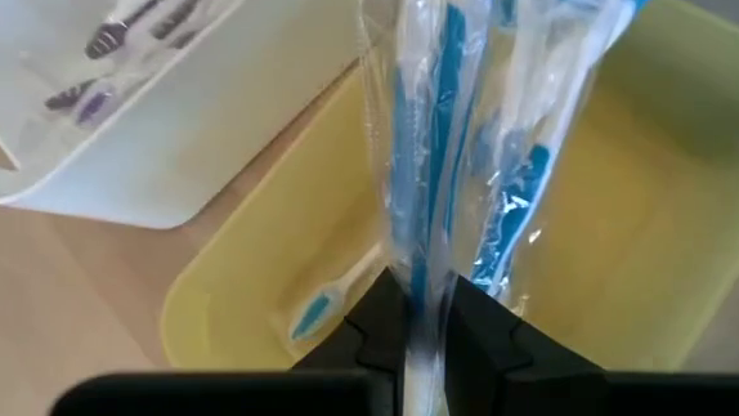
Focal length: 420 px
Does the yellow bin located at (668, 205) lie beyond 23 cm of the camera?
no
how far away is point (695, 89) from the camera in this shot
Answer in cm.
16 cm
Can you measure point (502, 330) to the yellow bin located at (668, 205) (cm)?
15 cm
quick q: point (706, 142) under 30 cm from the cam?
yes
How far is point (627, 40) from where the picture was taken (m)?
0.16 m
